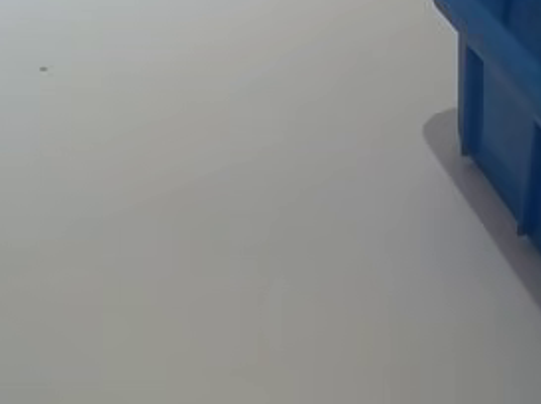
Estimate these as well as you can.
Q1. Is point (115, 296) nearer than 600 millimeters to the camera or not? Answer in JSON.
A1. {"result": true}

Q2. Check the photo: how much farther is point (222, 208) than point (486, 377)? In millimeters, please. Answer in JSON.
A2. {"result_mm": 57}

Q3. So how much further back is point (137, 125) than point (415, 333), then? In millimeters, please. Answer in JSON.
A3. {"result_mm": 83}

Q4. Guess how far point (329, 8) is from the lens. In millimeters, please. Answer in JSON.
A4. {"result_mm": 382}

Q5. Point (484, 96) is how far from the camera? In millimeters, please. Answer in JSON.
A5. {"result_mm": 266}

Q6. Work out how far point (484, 96) is from point (222, 208). In millimeters, please. Answer in JSON.
A6. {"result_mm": 103}

